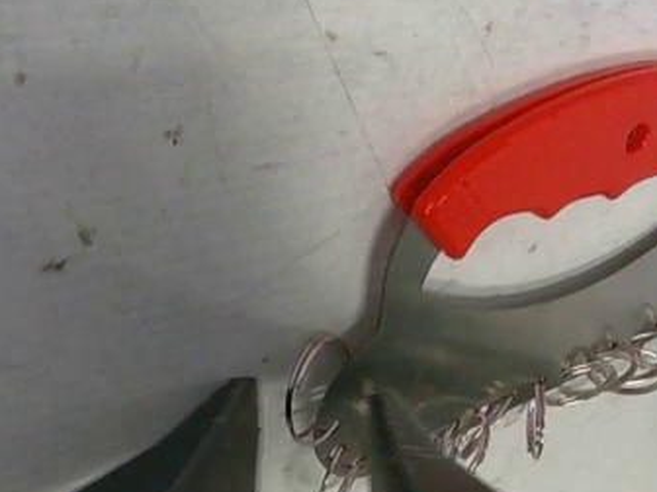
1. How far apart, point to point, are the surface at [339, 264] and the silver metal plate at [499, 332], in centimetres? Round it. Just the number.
6
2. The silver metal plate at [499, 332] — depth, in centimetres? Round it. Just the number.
18
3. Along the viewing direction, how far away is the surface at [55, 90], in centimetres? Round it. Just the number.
10
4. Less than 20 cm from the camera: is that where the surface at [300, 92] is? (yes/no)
Yes.
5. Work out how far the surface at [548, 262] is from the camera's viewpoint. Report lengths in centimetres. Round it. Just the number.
19
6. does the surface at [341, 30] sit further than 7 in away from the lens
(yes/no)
No.
